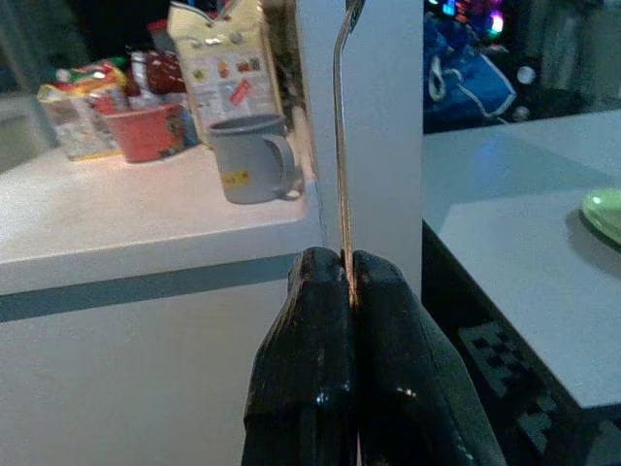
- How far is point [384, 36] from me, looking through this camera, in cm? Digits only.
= 29.2
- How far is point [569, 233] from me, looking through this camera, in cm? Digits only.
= 43.1
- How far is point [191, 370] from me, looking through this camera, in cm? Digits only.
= 44.3
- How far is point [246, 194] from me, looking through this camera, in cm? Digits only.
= 39.5
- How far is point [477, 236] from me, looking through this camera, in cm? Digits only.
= 45.0
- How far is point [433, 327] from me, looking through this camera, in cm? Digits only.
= 7.0
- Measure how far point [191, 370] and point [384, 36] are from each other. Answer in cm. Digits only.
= 38.7
